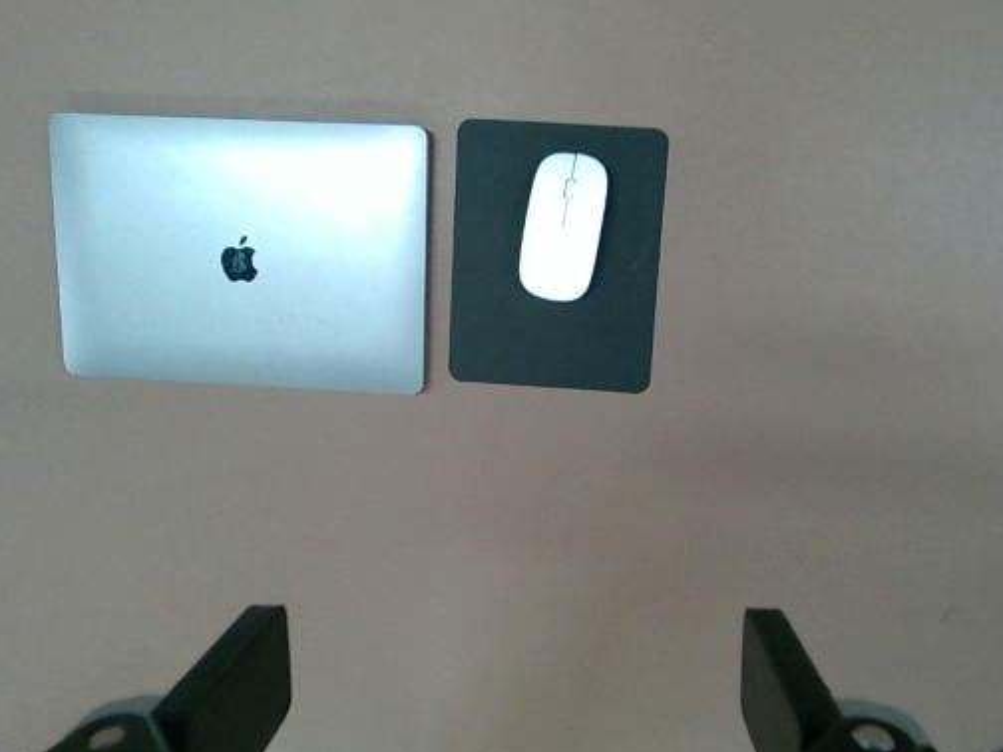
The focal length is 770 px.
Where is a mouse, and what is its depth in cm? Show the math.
Pixel: (568, 188)
Edges: (551, 299), (575, 154)
Apparent size = sqrt((575 - 551)**2 + (299 - 154)**2) = 147 px
Real size ~ 11.2 cm
Distance from the camera = focal length * real size / apparent size = 770 * 11.2 / 147 = 58.7 cm
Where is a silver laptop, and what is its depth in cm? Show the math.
Pixel: (235, 249)
Edges: (56, 246), (424, 260)
Apparent size = sqrt((424 - 56)**2 + (260 - 246)**2) = 368 px
Real size ~ 30.4 cm
Distance from the camera = focal length * real size / apparent size = 770 * 30.4 / 368 = 63.6 cm
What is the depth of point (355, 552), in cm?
66.1
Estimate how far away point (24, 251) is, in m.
0.628
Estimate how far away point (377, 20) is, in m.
0.587
